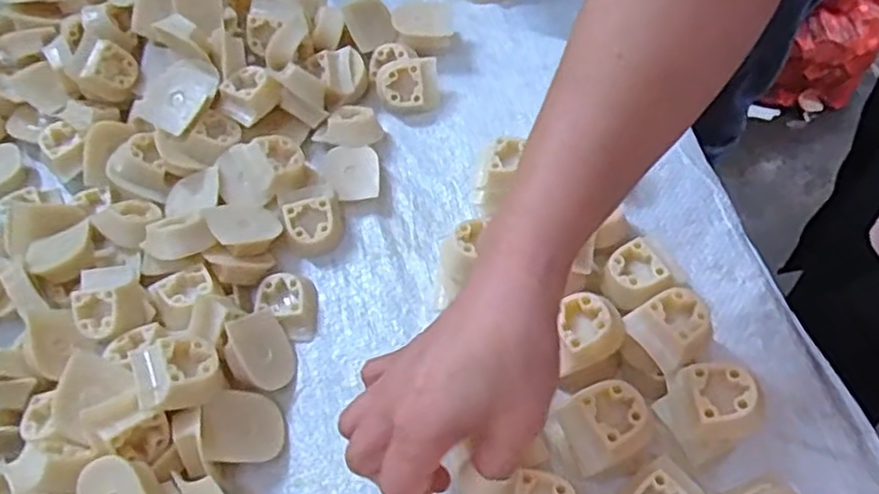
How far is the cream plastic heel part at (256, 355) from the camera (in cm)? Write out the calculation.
Edge pixels: (266, 309), (266, 392)
True size ≈ 4.9 cm
Apparent size = 392 − 309 = 83 px
Focal length ≈ 690 px
Depth = focal length × true size / apparent size = 690 × 4.9 / 83 = 40.7 cm
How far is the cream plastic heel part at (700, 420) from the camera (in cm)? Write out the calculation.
Edge pixels: (671, 432), (750, 373)
True size ≈ 5.2 cm
Apparent size = √((750 − 671)² + (432 − 373)²) = 99 px
Depth = focal length × true size / apparent size = 690 × 5.2 / 99 = 36.2 cm
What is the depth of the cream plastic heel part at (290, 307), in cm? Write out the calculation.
Edge pixels: (293, 273), (293, 341)
True size ≈ 4.2 cm
Apparent size = 341 − 273 = 68 px
Depth = focal length × true size / apparent size = 690 × 4.2 / 68 = 42.6 cm
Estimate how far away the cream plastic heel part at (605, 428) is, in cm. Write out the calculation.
Edge pixels: (567, 442), (649, 408)
True size ≈ 4.7 cm
Apparent size = √((649 − 567)² + (442 − 408)²) = 89 px
Depth = focal length × true size / apparent size = 690 × 4.7 / 89 = 36.4 cm
